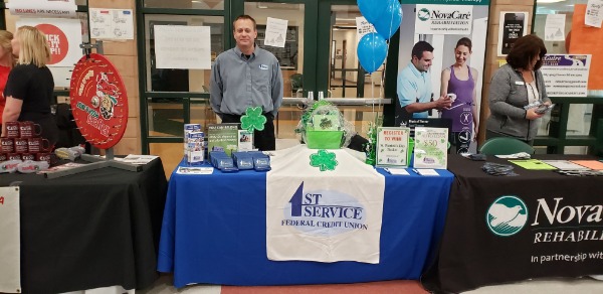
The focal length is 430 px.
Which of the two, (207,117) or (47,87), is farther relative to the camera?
(207,117)

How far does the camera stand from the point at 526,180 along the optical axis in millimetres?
2246

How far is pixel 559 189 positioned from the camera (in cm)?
228

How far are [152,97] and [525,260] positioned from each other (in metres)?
3.39

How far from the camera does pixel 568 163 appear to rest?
8.43ft

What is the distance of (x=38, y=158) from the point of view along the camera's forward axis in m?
2.19

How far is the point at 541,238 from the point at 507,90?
1082 mm

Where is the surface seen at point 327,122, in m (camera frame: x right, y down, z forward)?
(0.14, -0.14, 2.42)

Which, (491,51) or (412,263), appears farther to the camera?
(491,51)

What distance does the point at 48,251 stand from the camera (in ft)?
6.52

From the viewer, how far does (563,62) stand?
4.19m

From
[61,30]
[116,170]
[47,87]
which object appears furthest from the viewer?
[61,30]

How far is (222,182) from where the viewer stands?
7.03 feet

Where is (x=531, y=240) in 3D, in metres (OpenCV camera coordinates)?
(1.23, 0.50, 2.32)

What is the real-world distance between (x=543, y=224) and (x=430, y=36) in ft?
7.34

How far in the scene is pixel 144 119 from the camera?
164 inches

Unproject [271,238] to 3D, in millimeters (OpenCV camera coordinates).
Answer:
(-153, 469, 2225)

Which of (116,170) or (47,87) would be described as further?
(47,87)

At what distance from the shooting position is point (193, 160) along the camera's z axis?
229cm

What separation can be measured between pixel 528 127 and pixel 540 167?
692 mm

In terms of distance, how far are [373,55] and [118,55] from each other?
2.44 meters

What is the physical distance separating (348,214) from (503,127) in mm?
1549

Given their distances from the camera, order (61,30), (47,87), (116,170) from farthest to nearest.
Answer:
(61,30) > (47,87) > (116,170)
